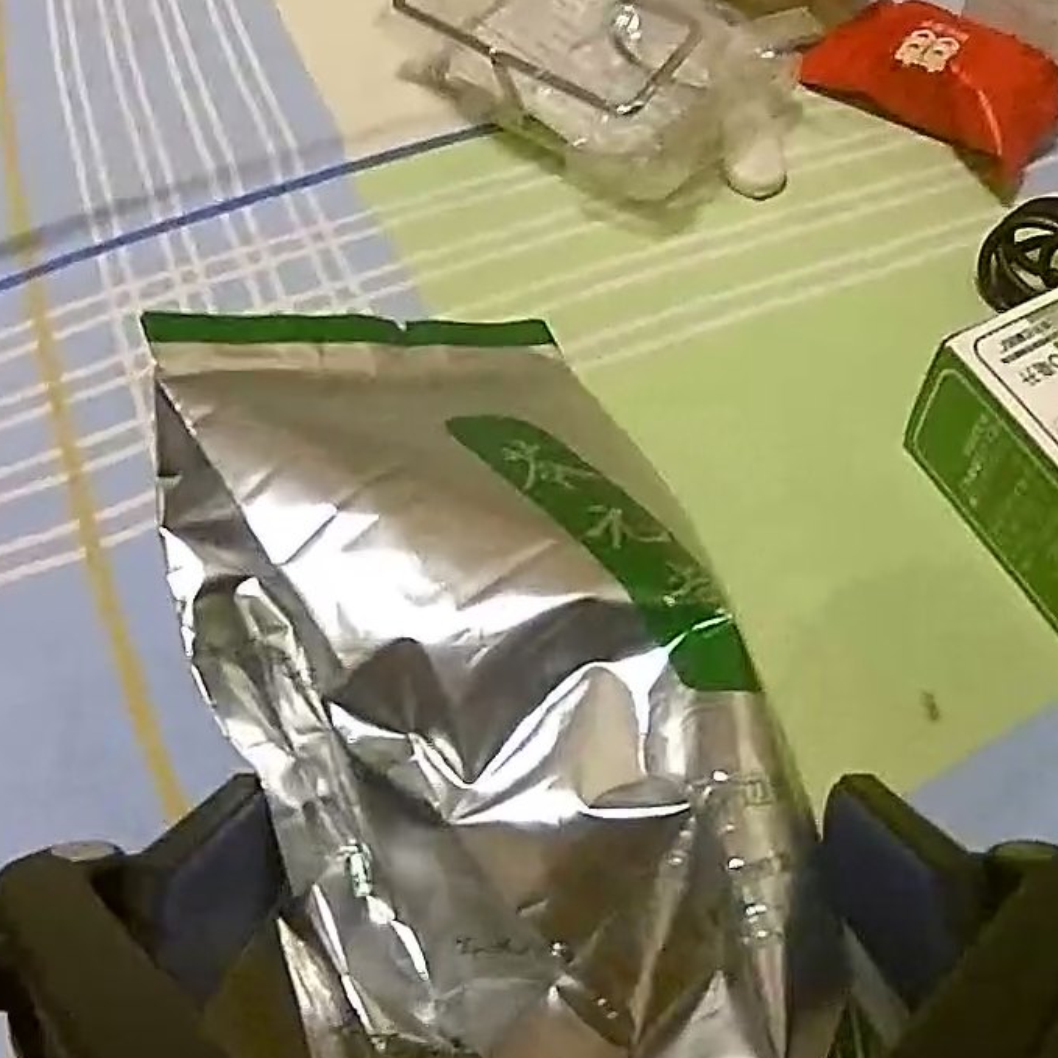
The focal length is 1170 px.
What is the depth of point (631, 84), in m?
0.239
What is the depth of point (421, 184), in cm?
24.7
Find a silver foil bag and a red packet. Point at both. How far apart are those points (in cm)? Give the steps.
Silver foil bag: at (469, 652), depth ≈ 13.6 cm
Red packet: at (929, 67), depth ≈ 25.5 cm
Gap across the image ≈ 15.9 cm
Depth gap = 25.5 - 13.6 = 11.9 cm
Distance = √(gap across the image² + depth gap²) = √(15.9² + 11.9²) = 19.9 cm
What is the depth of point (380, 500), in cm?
14.4
